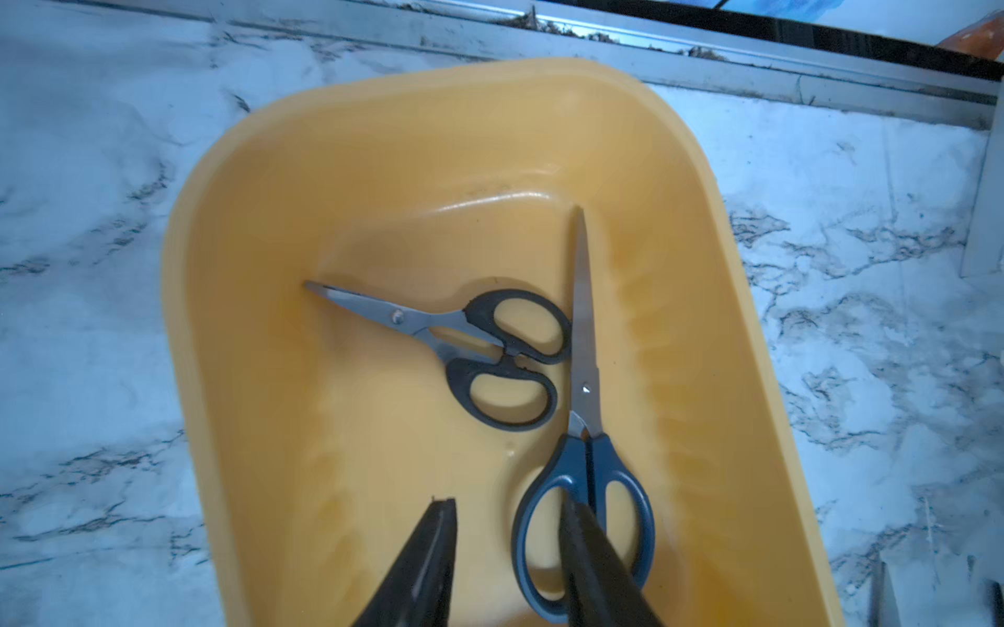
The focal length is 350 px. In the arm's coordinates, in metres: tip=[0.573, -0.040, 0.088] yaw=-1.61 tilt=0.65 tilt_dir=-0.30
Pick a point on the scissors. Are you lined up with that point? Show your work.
Scissors: at (583, 466)
Where the gripper would land if lowered vertically: (480, 462)
Offset right in the picture ≈ 0.045 m
Offset up in the picture ≈ -0.001 m
Picture right, in the arm's axes = (cos(yaw), sin(yaw)) = (cos(-1.61), sin(-1.61)) = (-0.039, -0.999)
Picture up, in the arm's axes = (-sin(yaw), cos(yaw)) = (0.999, -0.039)
Move = offset right · picture right + offset up · picture up = 0.045 · (-0.039, -0.999) + (-0.001) · (0.999, -0.039) = (-0.003, -0.045) m
New position = tip + move = (0.573, -0.040) + (-0.003, -0.045) = (0.570, -0.085) m
Length of the move = √((-0.003)² + (-0.045)²) = 0.045 m
Lined up (within 0.02 m)? 0.045 ≥ 0.02, so no
